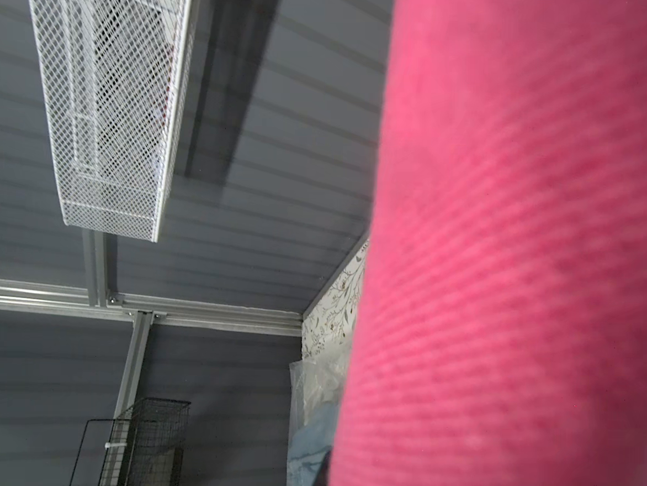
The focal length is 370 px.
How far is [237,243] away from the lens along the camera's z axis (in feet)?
2.56

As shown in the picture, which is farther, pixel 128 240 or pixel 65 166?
pixel 128 240

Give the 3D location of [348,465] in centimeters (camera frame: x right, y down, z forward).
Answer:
(0.5, 4.0, 7.1)

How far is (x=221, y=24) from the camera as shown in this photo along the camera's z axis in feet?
1.51

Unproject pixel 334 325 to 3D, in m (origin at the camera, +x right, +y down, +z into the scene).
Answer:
(0.026, 0.164, 0.789)

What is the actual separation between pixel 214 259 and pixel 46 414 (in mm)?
396

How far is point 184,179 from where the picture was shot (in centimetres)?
64.8

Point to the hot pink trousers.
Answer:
[554,277]

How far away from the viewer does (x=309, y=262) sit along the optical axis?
2.778 ft

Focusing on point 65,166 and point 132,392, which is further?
point 132,392

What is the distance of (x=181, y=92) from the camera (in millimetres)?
390

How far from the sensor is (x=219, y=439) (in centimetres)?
84.3

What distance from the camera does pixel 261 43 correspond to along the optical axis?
476 millimetres

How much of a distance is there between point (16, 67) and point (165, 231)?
0.31m

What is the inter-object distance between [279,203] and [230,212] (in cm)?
9.1

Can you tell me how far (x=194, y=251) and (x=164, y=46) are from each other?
0.46 meters

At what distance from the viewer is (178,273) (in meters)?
0.86
